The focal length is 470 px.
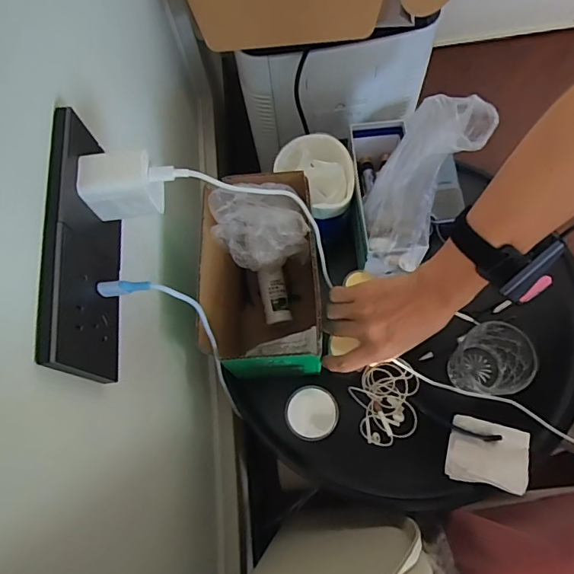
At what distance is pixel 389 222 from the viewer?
0.606 metres

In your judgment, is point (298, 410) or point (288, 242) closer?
point (288, 242)

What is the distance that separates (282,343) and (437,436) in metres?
0.229

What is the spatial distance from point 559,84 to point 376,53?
1022 millimetres

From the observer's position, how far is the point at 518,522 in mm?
556

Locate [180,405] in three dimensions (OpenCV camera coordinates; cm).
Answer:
(-12.8, 14.3, 57.1)

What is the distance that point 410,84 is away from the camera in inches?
28.62

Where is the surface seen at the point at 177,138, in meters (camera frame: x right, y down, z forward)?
(-0.201, -0.274, 0.871)

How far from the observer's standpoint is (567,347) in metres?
0.685

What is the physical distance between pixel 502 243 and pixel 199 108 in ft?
2.144

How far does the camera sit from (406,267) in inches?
22.09

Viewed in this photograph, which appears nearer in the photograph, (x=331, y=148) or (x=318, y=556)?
(x=318, y=556)

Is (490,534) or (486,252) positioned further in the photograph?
(490,534)

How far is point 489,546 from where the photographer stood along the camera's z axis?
1.592ft

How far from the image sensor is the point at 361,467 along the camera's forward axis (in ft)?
1.933

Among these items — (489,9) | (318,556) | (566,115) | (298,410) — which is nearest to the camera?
(566,115)

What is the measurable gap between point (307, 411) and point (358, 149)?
379mm

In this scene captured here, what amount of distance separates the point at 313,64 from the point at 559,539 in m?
0.637

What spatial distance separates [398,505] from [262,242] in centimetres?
36.6

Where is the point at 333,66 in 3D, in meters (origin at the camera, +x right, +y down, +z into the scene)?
(0.065, -0.309, 0.664)

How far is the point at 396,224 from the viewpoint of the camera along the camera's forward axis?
1.881 feet

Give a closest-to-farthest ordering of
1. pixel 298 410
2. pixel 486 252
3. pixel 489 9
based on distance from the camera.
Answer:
pixel 486 252, pixel 298 410, pixel 489 9

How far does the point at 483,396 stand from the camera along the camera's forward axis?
56.5cm
